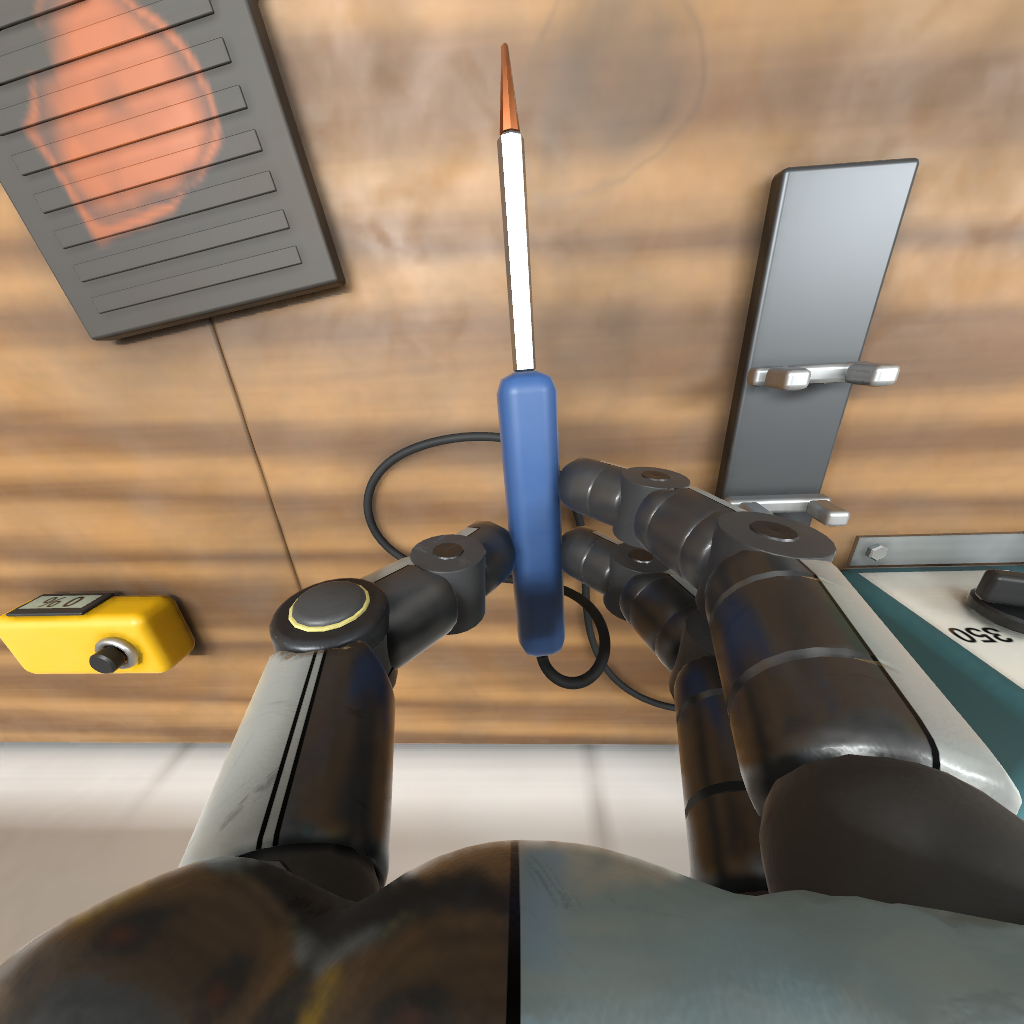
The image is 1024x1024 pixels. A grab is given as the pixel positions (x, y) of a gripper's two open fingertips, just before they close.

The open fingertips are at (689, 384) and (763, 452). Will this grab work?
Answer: No

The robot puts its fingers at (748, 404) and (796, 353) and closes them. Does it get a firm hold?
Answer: Yes

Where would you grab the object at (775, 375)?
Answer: [[759, 406], [772, 342]]

